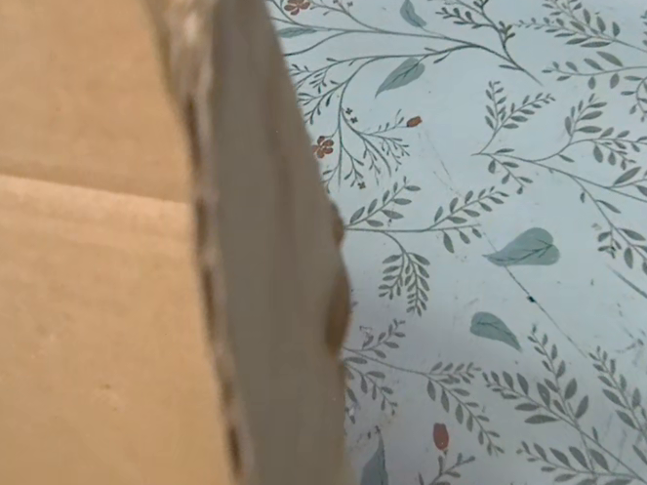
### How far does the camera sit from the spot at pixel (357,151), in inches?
13.7 in

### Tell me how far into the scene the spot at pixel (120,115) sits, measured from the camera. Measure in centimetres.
7.2 cm

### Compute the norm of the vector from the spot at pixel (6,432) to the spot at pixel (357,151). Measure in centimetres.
21.7 cm

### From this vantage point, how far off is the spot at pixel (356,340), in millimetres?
302 mm

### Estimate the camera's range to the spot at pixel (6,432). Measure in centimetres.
17.7 cm

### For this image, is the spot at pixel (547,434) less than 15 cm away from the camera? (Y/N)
N

